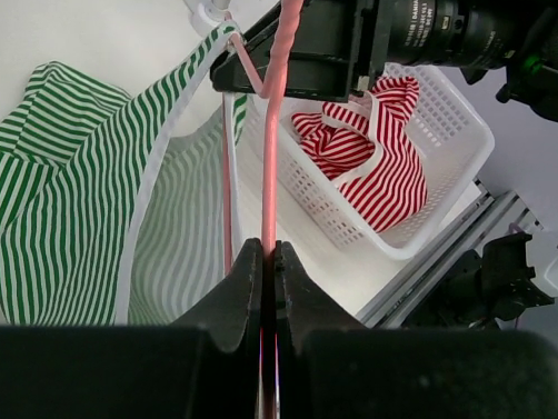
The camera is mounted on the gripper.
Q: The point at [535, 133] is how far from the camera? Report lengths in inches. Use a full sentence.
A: The camera sees the point at [535, 133] at a depth of 29.4 in.
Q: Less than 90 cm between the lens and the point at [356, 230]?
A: Yes
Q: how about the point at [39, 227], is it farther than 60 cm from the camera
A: No
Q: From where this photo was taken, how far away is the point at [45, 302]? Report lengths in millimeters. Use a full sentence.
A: The camera sees the point at [45, 302] at a depth of 381 mm.
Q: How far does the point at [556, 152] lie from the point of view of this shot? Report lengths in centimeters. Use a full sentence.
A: The depth of the point at [556, 152] is 73.7 cm.
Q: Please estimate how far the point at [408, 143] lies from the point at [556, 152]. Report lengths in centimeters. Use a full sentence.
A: From the point at [408, 143] to the point at [556, 152] it is 35.1 cm.
